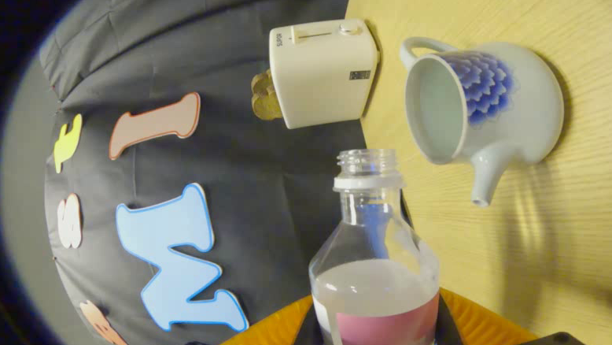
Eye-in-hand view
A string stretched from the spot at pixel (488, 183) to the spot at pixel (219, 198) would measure 51.1 cm.
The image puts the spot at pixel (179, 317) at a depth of 46.9 cm.
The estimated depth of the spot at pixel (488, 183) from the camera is 9.5 cm.
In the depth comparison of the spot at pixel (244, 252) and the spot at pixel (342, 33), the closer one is the spot at pixel (342, 33).
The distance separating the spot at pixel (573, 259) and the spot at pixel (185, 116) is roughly 73.2 cm.
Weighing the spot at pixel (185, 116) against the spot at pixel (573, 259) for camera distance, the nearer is the spot at pixel (573, 259).
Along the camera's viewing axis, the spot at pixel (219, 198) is 52.2 cm out.
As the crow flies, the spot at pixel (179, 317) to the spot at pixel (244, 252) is 28.6 cm.
